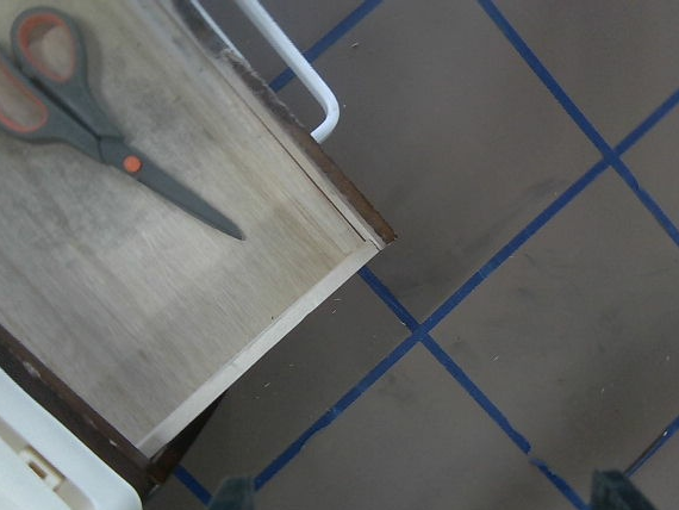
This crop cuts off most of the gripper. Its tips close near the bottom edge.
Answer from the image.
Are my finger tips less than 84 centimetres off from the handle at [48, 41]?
yep

